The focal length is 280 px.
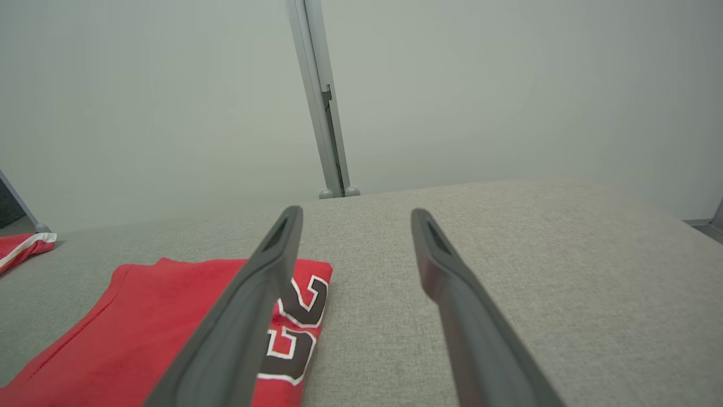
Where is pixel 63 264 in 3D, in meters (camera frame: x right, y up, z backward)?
(-0.408, -0.089, -0.361)

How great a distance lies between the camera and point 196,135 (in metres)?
0.68

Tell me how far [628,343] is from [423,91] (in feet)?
1.79

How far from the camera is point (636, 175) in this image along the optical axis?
654 mm

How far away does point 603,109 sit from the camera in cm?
59.1

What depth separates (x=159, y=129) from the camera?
2.228ft

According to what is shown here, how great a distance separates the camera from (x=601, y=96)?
0.58 m

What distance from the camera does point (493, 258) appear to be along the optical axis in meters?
0.26

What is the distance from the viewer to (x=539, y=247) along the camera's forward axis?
10.30 inches

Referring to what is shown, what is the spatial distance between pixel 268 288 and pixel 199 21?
2.307ft

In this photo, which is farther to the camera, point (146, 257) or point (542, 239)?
point (146, 257)

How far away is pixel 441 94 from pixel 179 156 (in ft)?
2.19

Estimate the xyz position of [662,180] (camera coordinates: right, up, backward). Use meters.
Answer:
(0.756, 0.047, -0.656)

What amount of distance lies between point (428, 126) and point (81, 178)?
0.97 metres

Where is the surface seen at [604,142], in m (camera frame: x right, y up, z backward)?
(0.568, 0.132, -0.625)

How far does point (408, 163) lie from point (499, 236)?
0.42 metres

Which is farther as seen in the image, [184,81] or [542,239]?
[184,81]

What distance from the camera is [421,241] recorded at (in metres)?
0.09

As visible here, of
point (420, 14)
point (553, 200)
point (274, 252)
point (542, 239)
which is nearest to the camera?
point (274, 252)

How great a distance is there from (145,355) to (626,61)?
870 millimetres

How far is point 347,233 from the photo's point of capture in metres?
0.33

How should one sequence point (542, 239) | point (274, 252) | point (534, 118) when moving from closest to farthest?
point (274, 252) → point (542, 239) → point (534, 118)

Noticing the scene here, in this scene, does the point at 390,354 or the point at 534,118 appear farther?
the point at 534,118
